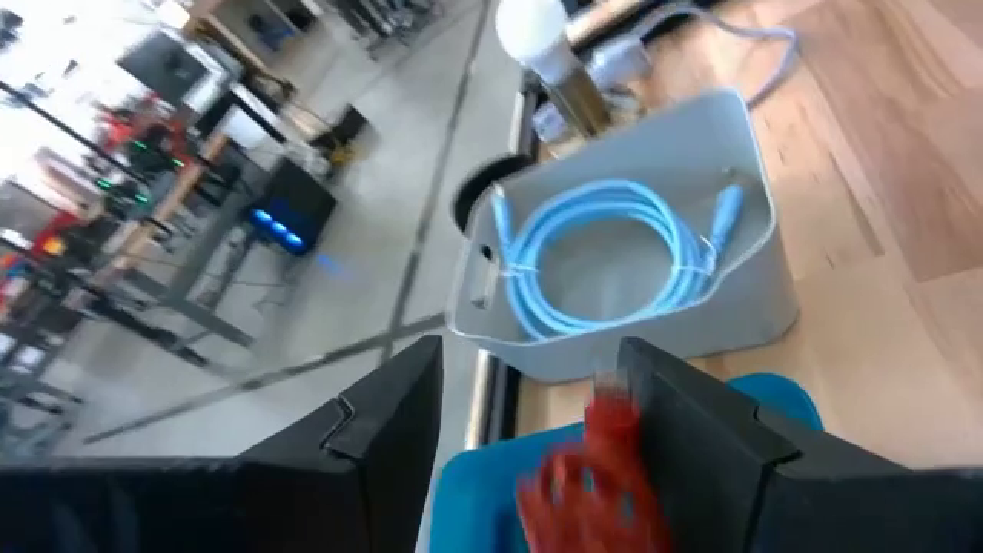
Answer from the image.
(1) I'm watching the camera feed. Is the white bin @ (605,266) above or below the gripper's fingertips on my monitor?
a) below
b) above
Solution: b) above
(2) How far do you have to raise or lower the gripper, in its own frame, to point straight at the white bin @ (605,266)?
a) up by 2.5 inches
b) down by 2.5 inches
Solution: b) down by 2.5 inches
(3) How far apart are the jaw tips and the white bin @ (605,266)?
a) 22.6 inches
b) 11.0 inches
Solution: b) 11.0 inches
